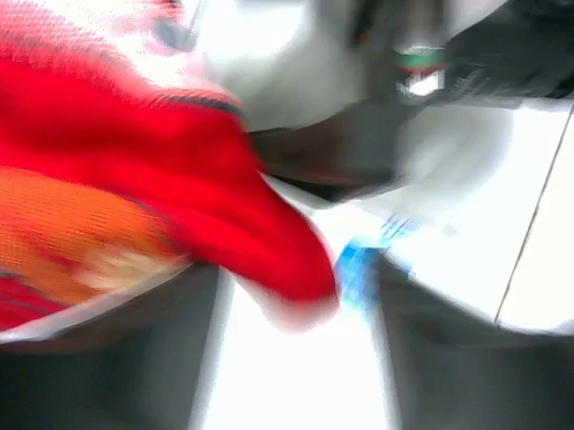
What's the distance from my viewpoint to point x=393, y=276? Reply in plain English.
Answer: As far as I can tell, point x=393, y=276 is 110 millimeters from the camera.
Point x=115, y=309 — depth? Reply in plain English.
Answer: In this image, the depth of point x=115, y=309 is roughly 94 millimeters.
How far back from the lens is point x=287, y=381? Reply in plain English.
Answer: The scene depth at point x=287, y=381 is 382 millimeters.
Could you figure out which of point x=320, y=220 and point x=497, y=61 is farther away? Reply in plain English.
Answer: Between point x=320, y=220 and point x=497, y=61, the object deeper in the scene is point x=320, y=220.
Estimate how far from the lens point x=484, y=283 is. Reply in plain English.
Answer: The depth of point x=484, y=283 is 451 millimeters.
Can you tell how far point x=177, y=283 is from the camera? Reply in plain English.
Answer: The photo places point x=177, y=283 at a depth of 109 millimeters.
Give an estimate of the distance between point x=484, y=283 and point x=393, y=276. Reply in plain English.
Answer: The real-world distance between point x=484, y=283 and point x=393, y=276 is approximately 396 millimeters.
